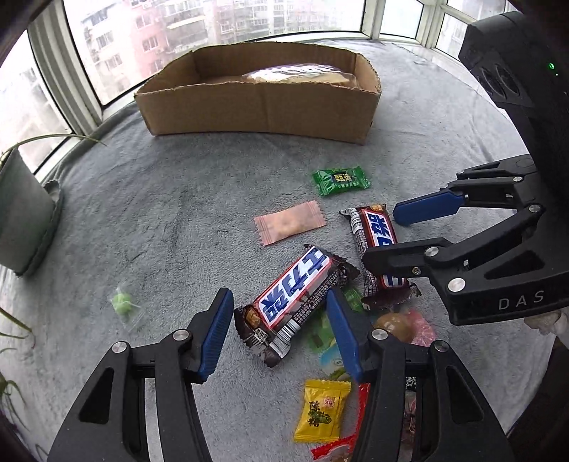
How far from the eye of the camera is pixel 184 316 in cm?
12.9

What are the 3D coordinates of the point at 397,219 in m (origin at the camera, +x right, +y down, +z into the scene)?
(0.093, -0.013, 0.157)

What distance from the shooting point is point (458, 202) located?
11.1 cm

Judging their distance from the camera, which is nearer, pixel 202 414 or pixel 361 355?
pixel 361 355

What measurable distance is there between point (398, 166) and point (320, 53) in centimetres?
20.8

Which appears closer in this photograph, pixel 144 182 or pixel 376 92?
pixel 376 92

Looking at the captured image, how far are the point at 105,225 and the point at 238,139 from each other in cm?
16.0

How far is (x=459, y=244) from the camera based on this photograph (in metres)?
0.070

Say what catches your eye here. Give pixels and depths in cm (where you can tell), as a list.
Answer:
- cardboard box (256,107): 17.3 cm
- small clear-wrapped green sweet (123,304)
- yellow candy (322,409): 9.6 cm

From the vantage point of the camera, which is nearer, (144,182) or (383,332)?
(383,332)

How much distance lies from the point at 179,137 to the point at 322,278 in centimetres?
21.3

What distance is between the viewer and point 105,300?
130 mm

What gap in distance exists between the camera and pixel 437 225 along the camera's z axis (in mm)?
158

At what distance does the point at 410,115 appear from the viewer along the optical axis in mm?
237

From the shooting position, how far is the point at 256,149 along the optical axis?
19.5 cm

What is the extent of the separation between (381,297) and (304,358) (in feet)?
0.197

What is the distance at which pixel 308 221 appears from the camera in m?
0.157

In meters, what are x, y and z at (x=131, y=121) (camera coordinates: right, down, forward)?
(-0.225, -0.173, 0.239)
